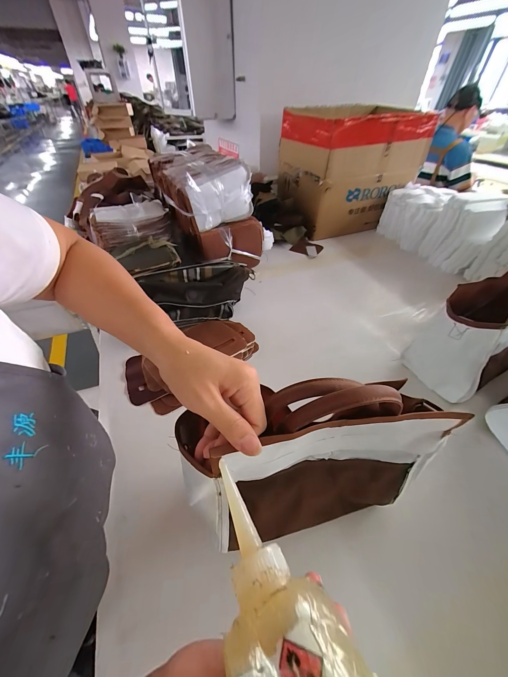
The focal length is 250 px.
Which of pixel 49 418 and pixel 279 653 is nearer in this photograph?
pixel 279 653

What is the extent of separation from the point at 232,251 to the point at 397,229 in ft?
1.901

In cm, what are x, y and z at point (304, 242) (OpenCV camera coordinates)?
(17.8, -34.1, 90.2)

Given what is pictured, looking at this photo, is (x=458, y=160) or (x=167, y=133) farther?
(x=167, y=133)

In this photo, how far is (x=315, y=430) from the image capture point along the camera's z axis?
0.719ft

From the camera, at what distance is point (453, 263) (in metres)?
0.769

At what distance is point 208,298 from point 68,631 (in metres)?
0.484

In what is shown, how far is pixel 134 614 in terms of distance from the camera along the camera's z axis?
0.285 m

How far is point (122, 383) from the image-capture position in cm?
49.3

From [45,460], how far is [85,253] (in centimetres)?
21.2

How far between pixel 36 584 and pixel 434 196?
3.738 feet

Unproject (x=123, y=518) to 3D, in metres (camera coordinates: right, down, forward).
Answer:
(-0.172, 0.237, 0.336)

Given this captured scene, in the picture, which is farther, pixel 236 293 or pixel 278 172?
pixel 278 172

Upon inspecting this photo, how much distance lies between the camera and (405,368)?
0.534 m

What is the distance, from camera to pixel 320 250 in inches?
34.20

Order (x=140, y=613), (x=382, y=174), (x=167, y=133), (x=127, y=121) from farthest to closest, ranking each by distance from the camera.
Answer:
(x=167, y=133), (x=127, y=121), (x=382, y=174), (x=140, y=613)

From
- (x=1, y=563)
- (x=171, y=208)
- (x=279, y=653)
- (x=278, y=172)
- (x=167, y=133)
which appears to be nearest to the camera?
(x=279, y=653)

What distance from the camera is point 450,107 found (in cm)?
131.3

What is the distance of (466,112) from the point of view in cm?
133.1

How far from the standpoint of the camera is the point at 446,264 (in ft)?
2.573

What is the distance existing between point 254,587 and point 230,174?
73.7cm

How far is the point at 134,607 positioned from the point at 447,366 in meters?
0.572

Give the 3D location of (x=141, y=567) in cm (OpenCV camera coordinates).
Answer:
(-13.7, 28.0, 31.0)
